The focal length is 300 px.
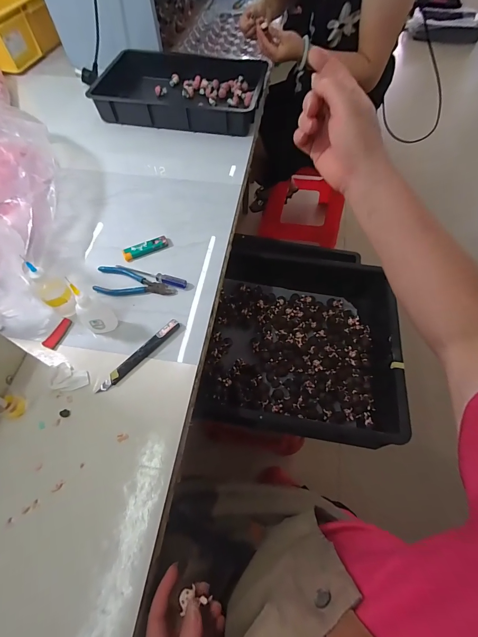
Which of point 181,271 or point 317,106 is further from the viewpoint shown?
point 181,271

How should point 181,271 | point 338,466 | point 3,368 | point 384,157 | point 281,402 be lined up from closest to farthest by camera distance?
point 384,157 → point 3,368 → point 181,271 → point 281,402 → point 338,466

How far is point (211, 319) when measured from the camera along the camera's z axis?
0.47 meters

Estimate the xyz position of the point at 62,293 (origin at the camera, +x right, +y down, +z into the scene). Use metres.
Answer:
(-0.251, -0.036, 0.424)

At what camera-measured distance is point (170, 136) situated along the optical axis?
1063 millimetres

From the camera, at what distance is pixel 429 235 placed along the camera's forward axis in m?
0.29

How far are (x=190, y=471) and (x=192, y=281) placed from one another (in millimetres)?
678

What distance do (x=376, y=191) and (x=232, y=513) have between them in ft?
1.54

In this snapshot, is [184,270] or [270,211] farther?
[270,211]

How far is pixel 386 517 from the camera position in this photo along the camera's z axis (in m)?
0.97

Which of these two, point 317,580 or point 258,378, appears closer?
point 317,580

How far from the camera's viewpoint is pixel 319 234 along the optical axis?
1251 millimetres

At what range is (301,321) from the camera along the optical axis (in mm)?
767

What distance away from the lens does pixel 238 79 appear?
76.1cm

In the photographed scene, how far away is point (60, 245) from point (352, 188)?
47.3 cm

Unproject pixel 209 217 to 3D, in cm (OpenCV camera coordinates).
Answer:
(-5.7, -19.3, 56.9)

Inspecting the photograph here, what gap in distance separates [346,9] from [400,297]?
2.802 ft

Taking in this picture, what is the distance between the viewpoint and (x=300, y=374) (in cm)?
69.3

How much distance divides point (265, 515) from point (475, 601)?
32.4 cm

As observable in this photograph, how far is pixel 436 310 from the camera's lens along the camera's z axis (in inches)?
11.86

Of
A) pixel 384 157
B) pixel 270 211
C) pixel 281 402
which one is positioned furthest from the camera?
pixel 270 211

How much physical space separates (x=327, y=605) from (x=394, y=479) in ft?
3.03

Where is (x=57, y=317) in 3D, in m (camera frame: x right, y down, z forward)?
(-0.279, -0.002, 0.458)
